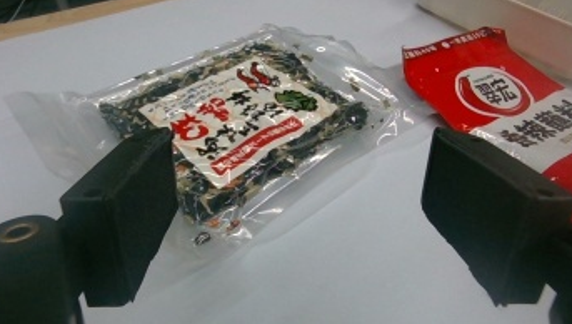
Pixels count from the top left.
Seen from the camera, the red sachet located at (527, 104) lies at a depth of 0.33 meters.
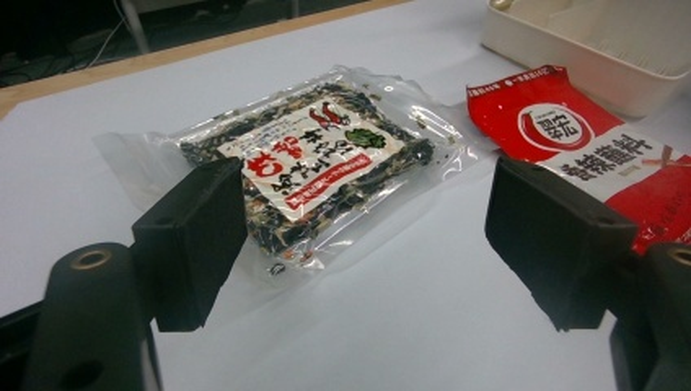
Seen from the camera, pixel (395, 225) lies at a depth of 0.26 meters.
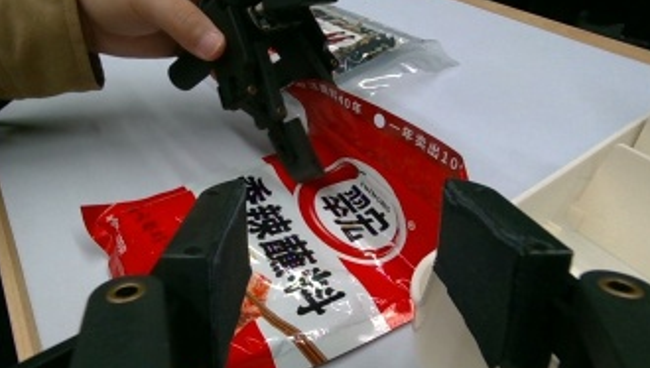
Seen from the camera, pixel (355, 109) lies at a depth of 0.29 meters.
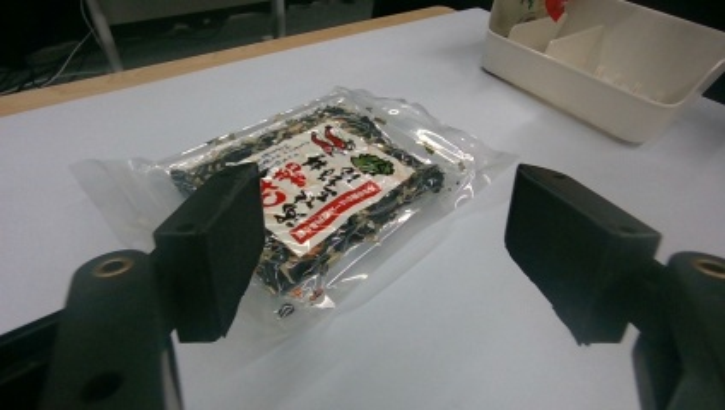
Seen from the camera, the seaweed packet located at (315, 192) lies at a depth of 0.27 meters.
